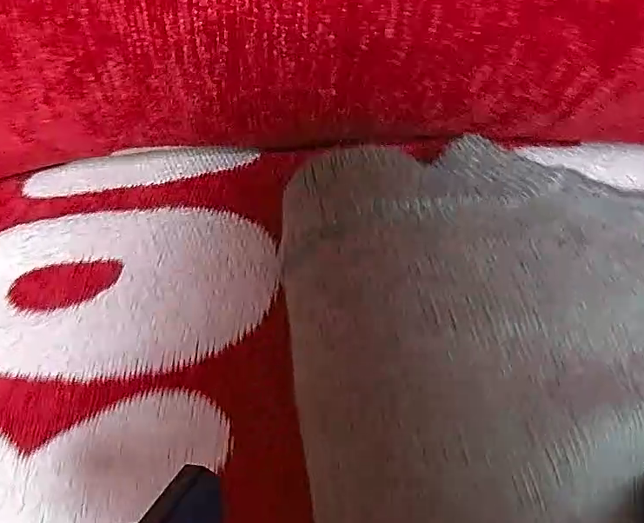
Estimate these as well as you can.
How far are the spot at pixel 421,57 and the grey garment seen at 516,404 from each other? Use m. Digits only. 0.086
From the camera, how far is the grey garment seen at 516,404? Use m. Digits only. 0.095
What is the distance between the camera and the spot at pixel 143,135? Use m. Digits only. 0.156
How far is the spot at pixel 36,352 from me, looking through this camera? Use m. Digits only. 0.142
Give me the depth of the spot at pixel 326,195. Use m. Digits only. 0.129
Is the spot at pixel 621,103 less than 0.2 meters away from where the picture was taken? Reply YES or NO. YES
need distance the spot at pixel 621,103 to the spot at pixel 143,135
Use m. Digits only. 0.144
